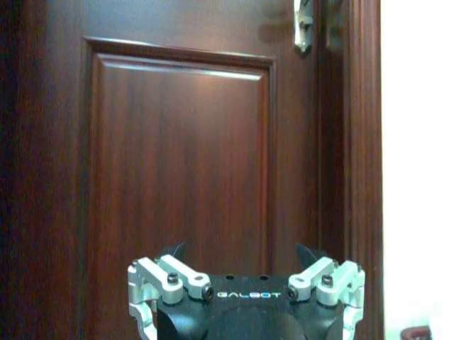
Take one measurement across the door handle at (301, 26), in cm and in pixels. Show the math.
True span: about 4.5 cm
Edges: (294, 26), (312, 26)
Span in pixels = 312 - 294 = 18 px
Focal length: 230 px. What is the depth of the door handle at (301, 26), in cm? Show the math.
Distance = focal length * true span / span in pixels = 230 * 4.5 / 18 = 57.5 cm
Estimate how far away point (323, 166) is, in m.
0.58
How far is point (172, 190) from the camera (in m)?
0.54
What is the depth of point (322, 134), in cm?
58.2
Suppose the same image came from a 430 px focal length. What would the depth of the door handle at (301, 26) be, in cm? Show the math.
Distance = focal length * true span / span in pixels = 430 * 4.5 / 18 = 107.5 cm
